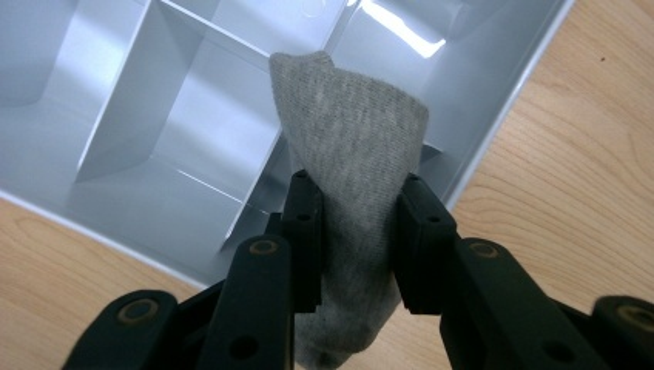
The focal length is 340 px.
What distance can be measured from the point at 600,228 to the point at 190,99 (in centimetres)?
24.7

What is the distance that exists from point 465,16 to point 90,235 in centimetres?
19.1

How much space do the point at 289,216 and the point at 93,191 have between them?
9.6cm

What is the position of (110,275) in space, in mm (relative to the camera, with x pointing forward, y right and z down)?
(193, -125, 53)

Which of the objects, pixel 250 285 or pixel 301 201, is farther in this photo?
pixel 301 201

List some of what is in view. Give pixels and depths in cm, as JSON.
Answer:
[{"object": "folded grey sock", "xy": [355, 131], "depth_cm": 8.4}]

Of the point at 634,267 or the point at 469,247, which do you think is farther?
the point at 634,267

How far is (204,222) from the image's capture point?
0.15 meters

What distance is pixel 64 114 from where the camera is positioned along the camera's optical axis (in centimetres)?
17.1

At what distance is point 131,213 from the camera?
129 mm

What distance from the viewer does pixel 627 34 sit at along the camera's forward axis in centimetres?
18.0

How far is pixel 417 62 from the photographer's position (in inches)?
7.02

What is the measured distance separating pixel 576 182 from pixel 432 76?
0.11 metres

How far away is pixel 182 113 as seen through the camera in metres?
0.18

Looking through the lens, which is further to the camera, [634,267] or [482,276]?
[634,267]

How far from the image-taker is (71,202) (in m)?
0.12

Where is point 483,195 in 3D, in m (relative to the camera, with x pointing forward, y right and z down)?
(0.192, 0.090, 0.006)

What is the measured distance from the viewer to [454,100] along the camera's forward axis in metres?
0.14
